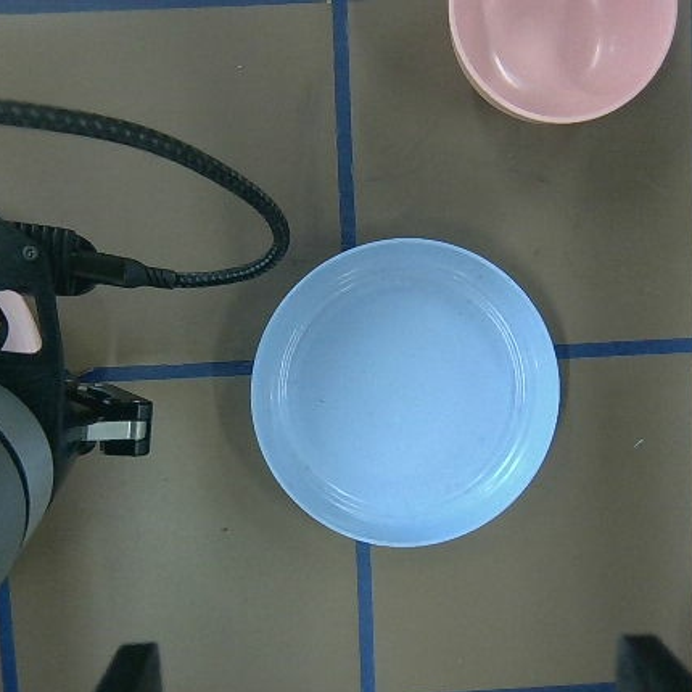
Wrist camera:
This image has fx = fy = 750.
Question: Tell me the width of the light blue plate at 406,395 in the real world. Report lengths in centimetres.
Answer: roughly 19.9 cm

